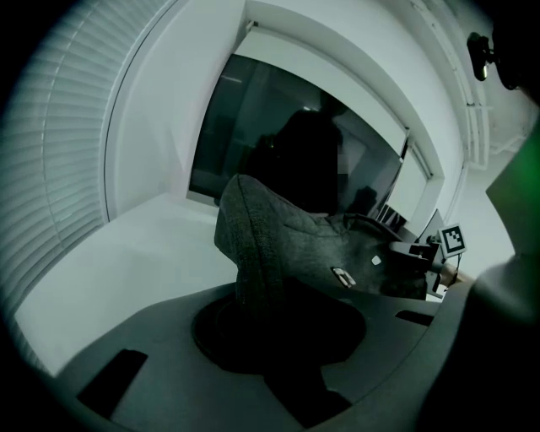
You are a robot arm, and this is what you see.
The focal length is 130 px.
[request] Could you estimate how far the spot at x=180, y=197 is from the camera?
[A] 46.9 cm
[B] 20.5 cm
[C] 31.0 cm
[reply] [A]
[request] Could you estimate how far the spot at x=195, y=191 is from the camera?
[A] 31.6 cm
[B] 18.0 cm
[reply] [A]
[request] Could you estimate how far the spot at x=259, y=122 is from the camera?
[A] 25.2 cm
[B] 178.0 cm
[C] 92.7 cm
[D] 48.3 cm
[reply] [A]
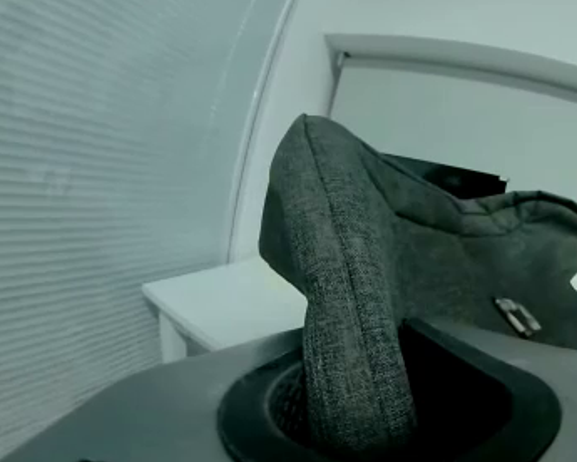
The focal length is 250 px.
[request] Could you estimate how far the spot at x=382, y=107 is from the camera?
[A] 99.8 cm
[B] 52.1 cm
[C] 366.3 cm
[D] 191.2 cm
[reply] [A]
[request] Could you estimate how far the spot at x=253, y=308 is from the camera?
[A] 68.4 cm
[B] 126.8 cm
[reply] [A]
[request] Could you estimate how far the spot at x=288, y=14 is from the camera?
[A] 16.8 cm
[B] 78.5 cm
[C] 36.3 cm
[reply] [B]
